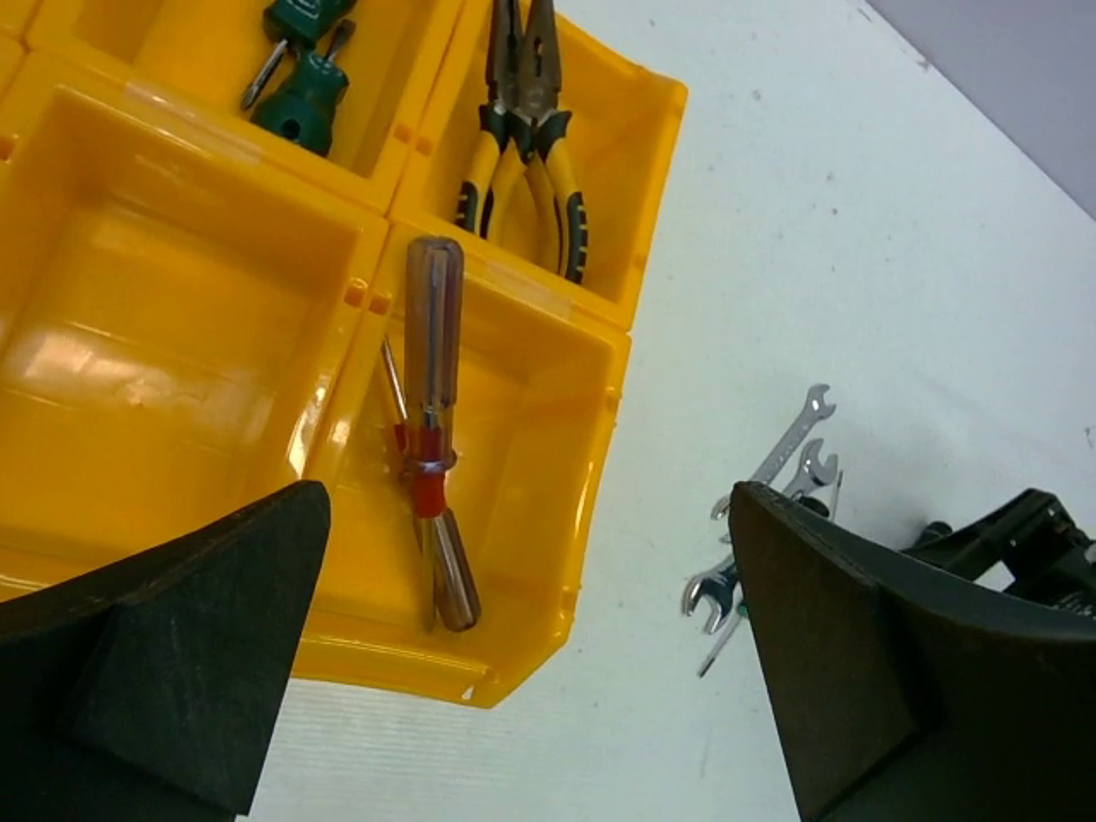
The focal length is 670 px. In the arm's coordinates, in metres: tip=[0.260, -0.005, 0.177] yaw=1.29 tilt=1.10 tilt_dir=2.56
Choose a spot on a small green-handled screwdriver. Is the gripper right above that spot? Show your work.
Small green-handled screwdriver: at (295, 24)
Where the gripper would land: (337, 502)
Gap right in the image ≈ -0.035 m
Gap up in the image ≈ 0.211 m
Image right, in the arm's axes = (cos(yaw), sin(yaw)) = (cos(1.29), sin(1.29)) = (0.277, 0.961)
Image up, in the arm's axes = (-sin(yaw), cos(yaw)) = (-0.961, 0.277)
Move = gap right × image right + gap up × image up = -0.035 × (0.277, 0.961) + 0.211 × (-0.961, 0.277) = (-0.212, 0.025) m
New position = tip + move = (0.260, -0.005) + (-0.212, 0.025) = (0.048, 0.020) m
Distance to move = √((-0.212)² + 0.025²) = 0.213 m
Lined up (within 0.02 m)? 0.213 ≥ 0.02, so no
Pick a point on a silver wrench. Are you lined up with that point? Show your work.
Silver wrench: at (816, 410)
Where the gripper would land: (337, 502)
Gap right in the image ≈ 0.332 m
Gap up in the image ≈ 0.066 m
Image right, in the arm's axes = (cos(yaw), sin(yaw)) = (cos(1.29), sin(1.29)) = (0.277, 0.961)
Image up, in the arm's axes = (-sin(yaw), cos(yaw)) = (-0.961, 0.277)
Move = gap right × image right + gap up × image up = 0.332 × (0.277, 0.961) + 0.066 × (-0.961, 0.277) = (0.029, 0.337) m
New position = tip + move = (0.260, -0.005) + (0.029, 0.337) = (0.289, 0.332) m
Distance to move = √(0.029² + 0.337²) = 0.338 m
Lined up (within 0.02 m)? 0.338 ≥ 0.02, so no
